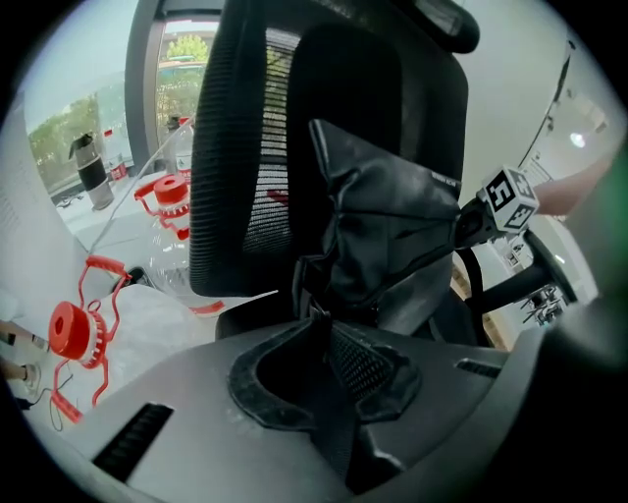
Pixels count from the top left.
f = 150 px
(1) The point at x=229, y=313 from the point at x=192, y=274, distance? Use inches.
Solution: 2.9 inches
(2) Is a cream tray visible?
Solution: nope
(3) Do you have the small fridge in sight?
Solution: nope
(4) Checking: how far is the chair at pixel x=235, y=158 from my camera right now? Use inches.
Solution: 3.4 inches
